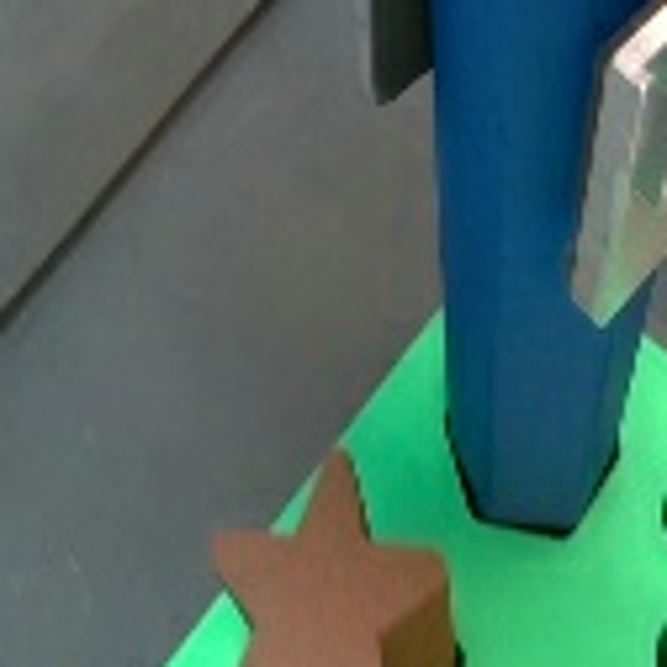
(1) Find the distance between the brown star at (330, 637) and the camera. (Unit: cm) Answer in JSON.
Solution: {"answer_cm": 17.7}
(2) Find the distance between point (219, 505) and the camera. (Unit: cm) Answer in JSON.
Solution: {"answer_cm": 30.6}
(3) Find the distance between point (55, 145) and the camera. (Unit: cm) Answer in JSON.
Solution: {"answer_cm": 35.8}
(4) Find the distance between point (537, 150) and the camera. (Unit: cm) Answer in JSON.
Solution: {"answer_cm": 13.9}
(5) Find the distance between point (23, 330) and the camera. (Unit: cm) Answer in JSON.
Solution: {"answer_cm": 35.1}
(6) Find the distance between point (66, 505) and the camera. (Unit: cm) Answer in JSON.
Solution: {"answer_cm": 31.6}
